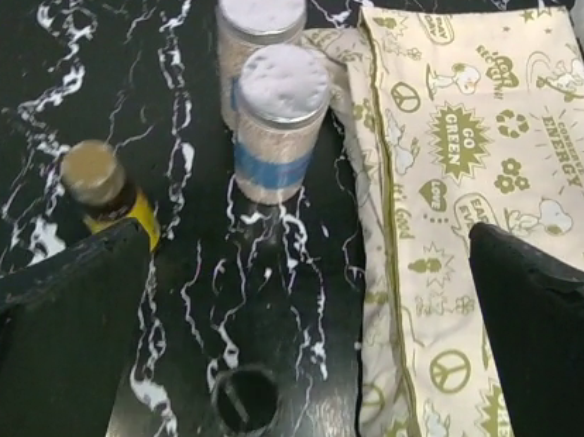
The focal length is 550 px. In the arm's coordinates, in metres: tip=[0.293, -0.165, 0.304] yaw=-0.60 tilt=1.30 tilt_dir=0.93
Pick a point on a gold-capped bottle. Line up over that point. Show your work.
Gold-capped bottle: pixel (93, 175)
Where the gripper would land: (261, 352)
Error right in the image: about -0.101 m
Error up in the image: about 0.074 m
Image right, in the arm's axes = (cos(yaw), sin(yaw)) = (cos(-0.60), sin(-0.60)) = (0.825, -0.565)
Image up, in the arm's axes = (-sin(yaw), cos(yaw)) = (0.565, 0.825)
Move = error right * image right + error up * image up = -0.101 * (0.825, -0.565) + 0.074 * (0.565, 0.825) = (-0.042, 0.118) m
New position = tip + move = (0.293, -0.165) + (-0.042, 0.118) = (0.251, -0.047) m
Distance to move = sqrt((-0.042)^2 + 0.118^2) = 0.125 m
Lined up already (within 0.02 m)? 0.125 >= 0.02, so no
